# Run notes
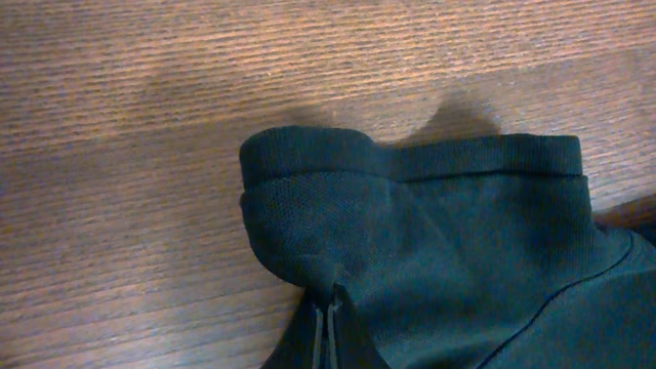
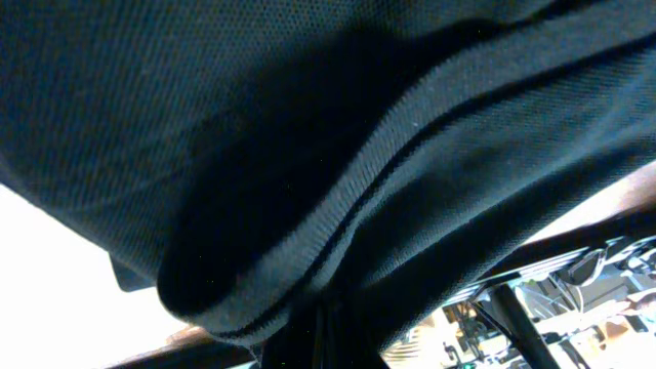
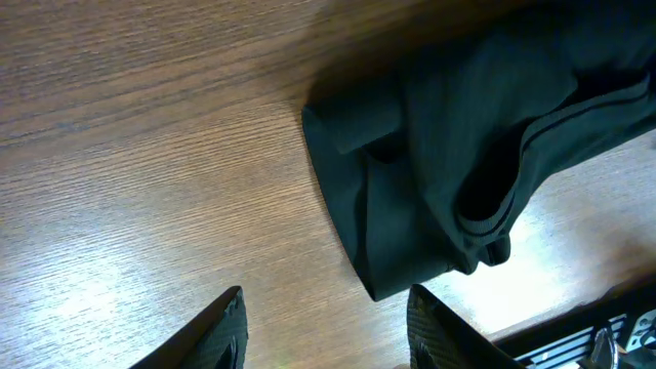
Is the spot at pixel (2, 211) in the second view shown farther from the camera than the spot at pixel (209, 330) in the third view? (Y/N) Y
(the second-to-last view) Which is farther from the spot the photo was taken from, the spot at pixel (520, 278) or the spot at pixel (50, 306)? the spot at pixel (520, 278)
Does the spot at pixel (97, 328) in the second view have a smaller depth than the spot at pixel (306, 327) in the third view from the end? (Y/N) N
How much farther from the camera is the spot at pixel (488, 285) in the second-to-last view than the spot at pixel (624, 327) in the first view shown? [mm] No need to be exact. 193 mm
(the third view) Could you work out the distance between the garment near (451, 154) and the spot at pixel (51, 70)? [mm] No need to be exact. 216 mm
